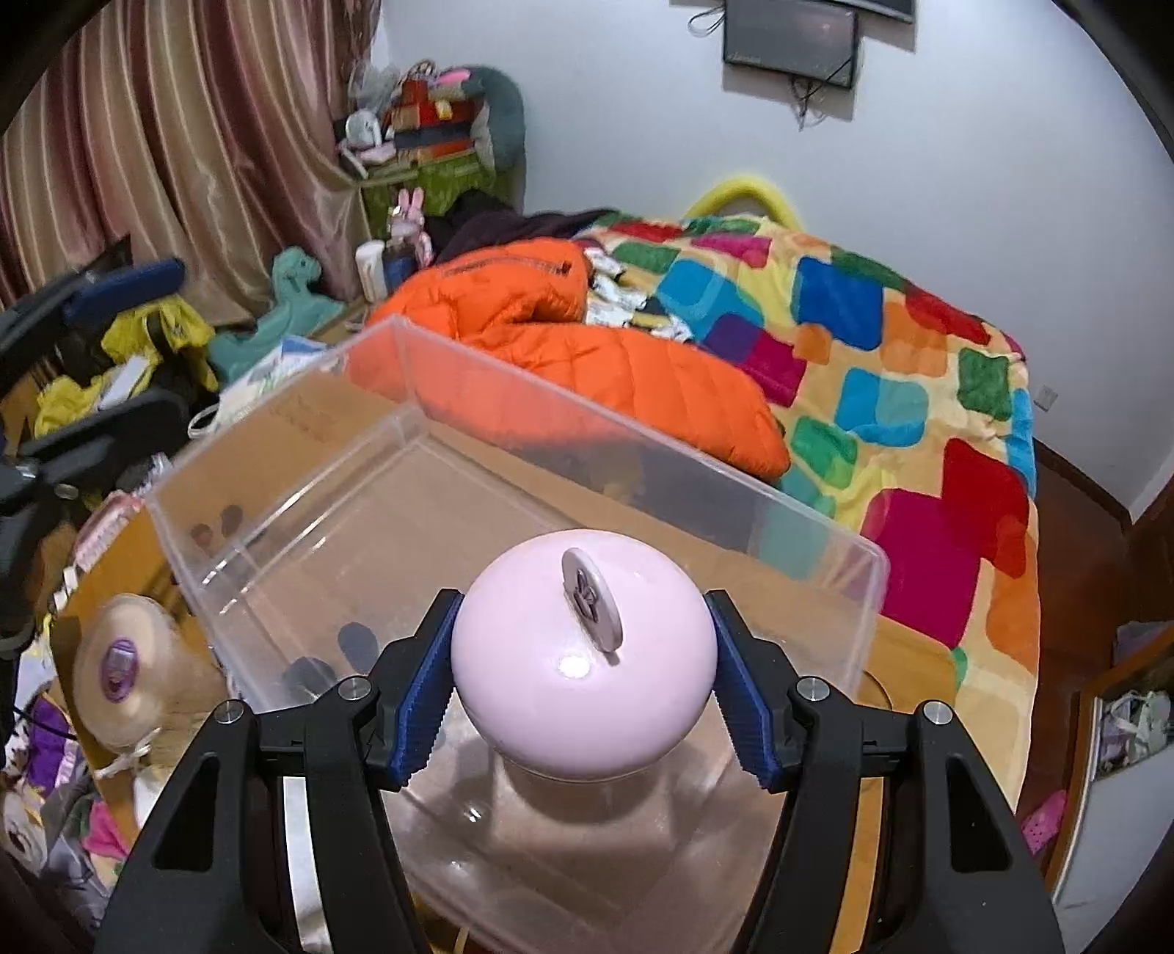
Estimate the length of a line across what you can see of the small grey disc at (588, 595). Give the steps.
Actual span ~ 2.1 cm
Endpoints: (565, 551), (617, 649)
Span in the image = sqrt((617 - 565)**2 + (649 - 551)**2) = 111 px
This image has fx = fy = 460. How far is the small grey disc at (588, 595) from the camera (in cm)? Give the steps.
Distance from the camera = focal length * actual span / span in the image = 460 * 2.1 / 111 = 8.7 cm
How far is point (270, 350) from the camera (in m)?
1.351
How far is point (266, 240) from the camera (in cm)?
130.3
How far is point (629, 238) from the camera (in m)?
0.693
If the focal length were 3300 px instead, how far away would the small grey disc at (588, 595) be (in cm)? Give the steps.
Distance from the camera = focal length * actual span / span in the image = 3300 * 2.1 / 111 = 62.4 cm
